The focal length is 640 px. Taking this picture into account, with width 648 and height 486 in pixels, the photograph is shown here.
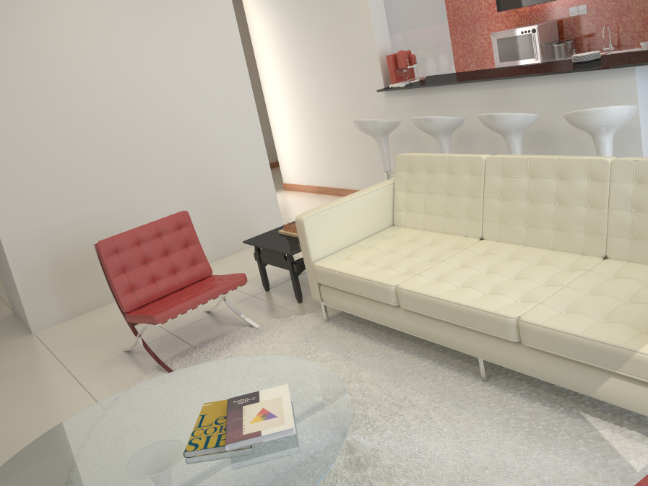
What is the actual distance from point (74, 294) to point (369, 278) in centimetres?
290

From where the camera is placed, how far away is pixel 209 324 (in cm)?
463

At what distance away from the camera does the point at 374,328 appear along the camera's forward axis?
401 centimetres

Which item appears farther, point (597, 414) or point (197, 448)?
point (597, 414)

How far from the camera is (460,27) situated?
9.16 meters

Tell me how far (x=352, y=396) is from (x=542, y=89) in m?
2.97

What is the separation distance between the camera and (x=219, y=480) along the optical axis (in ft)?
7.35

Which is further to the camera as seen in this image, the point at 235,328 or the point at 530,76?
the point at 530,76

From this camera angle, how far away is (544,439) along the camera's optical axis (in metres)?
2.72

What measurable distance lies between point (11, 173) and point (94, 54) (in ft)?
3.85

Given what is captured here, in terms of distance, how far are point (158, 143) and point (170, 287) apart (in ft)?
5.65

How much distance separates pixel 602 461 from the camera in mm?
2526

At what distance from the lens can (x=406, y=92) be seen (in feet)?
20.0

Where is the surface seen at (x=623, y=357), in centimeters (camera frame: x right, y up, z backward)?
(113, -43, -245)

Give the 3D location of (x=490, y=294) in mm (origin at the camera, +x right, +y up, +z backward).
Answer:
(806, -249, -3118)

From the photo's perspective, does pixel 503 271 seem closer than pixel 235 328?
Yes

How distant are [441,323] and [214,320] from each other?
1979 millimetres

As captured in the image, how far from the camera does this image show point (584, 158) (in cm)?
326

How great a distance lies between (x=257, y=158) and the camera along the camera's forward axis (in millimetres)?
6201

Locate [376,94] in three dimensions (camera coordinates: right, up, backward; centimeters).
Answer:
(53, 152, -644)

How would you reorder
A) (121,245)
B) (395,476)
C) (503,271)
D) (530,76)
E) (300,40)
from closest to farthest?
(395,476) → (503,271) → (121,245) → (530,76) → (300,40)

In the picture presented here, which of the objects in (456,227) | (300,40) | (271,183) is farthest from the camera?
(300,40)

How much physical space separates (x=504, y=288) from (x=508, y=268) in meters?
0.24
